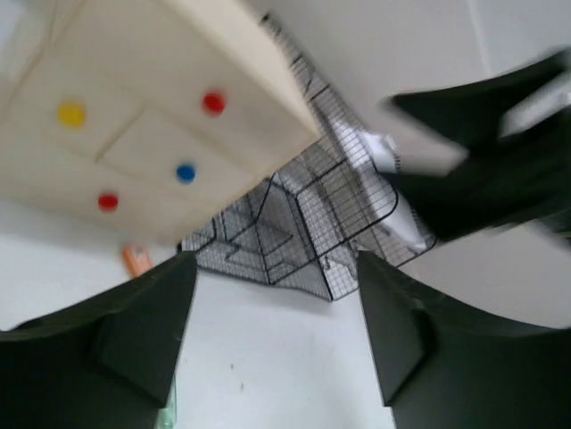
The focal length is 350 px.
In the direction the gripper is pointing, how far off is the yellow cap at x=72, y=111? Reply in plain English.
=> 155 mm ahead.
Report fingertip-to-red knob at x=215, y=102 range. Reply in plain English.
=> Something like 193 mm.
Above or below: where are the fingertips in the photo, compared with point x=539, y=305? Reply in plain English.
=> In the photo, the fingertips are above point x=539, y=305.
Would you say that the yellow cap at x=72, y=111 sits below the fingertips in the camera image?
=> No.
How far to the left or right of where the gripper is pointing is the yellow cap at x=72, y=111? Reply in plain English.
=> About 162 mm to the left.
